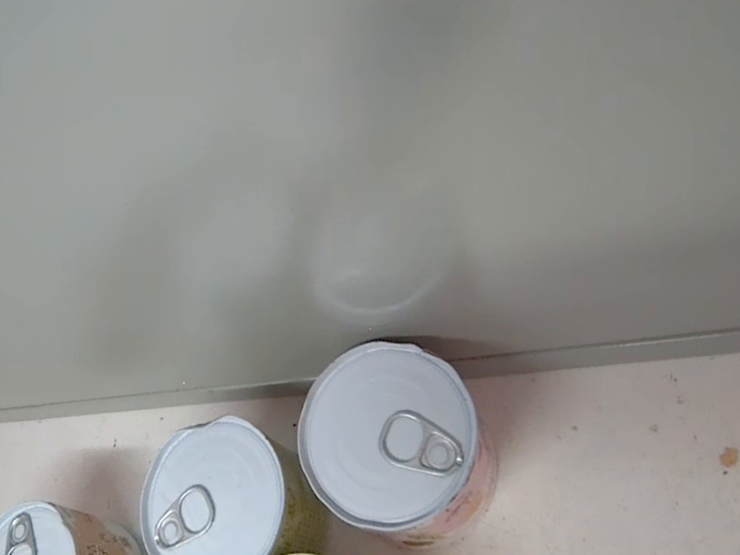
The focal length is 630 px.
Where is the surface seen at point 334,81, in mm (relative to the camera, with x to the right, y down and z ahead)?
(-10, -43, 155)

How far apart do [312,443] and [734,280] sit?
16.4 centimetres

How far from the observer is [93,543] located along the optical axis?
295 millimetres

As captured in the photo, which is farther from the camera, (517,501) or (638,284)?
(517,501)

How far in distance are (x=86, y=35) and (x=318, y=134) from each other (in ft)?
0.205

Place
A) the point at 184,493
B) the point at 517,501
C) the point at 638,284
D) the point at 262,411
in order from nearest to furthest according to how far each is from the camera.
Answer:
1. the point at 638,284
2. the point at 184,493
3. the point at 517,501
4. the point at 262,411

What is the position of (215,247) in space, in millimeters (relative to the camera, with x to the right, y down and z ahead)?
(-56, -10, 216)

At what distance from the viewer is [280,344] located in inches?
11.47

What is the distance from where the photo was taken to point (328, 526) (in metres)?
0.310

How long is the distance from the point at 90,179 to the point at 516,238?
0.450ft

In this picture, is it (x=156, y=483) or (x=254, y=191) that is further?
(x=156, y=483)

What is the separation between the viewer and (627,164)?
0.191m

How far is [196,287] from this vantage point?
24.3cm

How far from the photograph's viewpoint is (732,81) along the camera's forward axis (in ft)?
0.547

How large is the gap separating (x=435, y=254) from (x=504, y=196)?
0.036 metres

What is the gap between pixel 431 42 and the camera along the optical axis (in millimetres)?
149

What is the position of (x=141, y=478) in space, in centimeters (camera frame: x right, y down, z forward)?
(-13.9, 11.4, 35.5)

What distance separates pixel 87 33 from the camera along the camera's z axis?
0.136 m

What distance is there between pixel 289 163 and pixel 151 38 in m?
0.053

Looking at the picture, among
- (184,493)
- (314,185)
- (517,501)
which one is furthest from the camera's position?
(517,501)

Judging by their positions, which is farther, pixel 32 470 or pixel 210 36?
pixel 32 470

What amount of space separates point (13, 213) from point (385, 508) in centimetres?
17.4

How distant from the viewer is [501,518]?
0.296m
